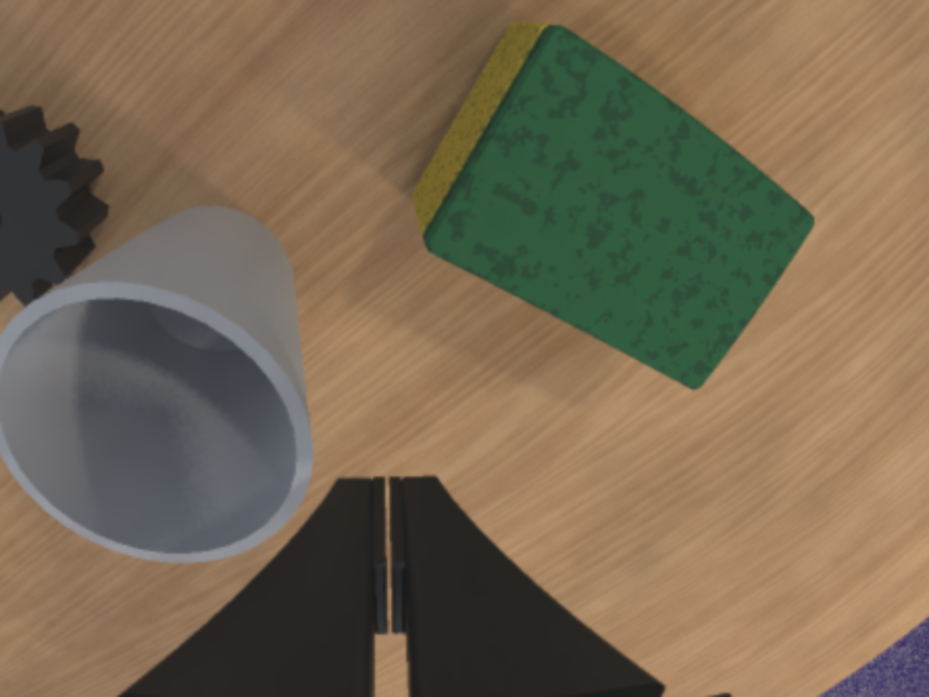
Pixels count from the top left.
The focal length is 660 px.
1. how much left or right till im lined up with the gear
Estimate: 92 mm left.
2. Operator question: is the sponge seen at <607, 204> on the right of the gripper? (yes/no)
yes
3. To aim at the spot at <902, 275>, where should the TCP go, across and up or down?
Jog 193 mm right and 12 mm up.
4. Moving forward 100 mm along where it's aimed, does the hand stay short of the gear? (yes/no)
no
